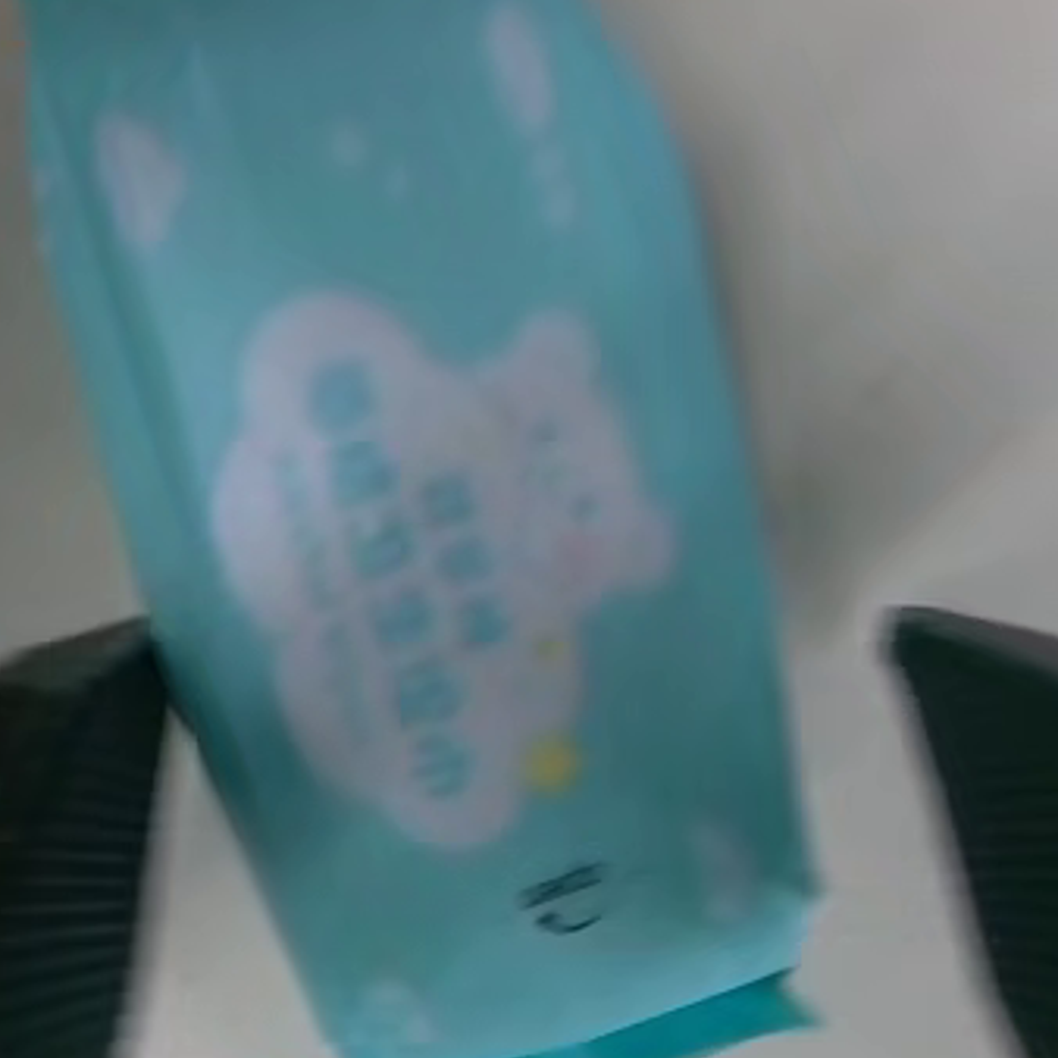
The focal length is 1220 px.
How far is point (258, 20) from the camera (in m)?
0.080
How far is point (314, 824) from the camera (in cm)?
8.7
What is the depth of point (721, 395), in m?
0.084
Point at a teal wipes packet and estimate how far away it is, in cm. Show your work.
Position in the image: (436, 596)
Opposite edges: (135, 577), (737, 404)
Apparent size = √((737 - 135)² + (577 - 404)²) = 626 px
True size ≈ 4.4 cm
Distance = focal length × true size / apparent size = 1220 × 4.4 / 626 = 8.6 cm
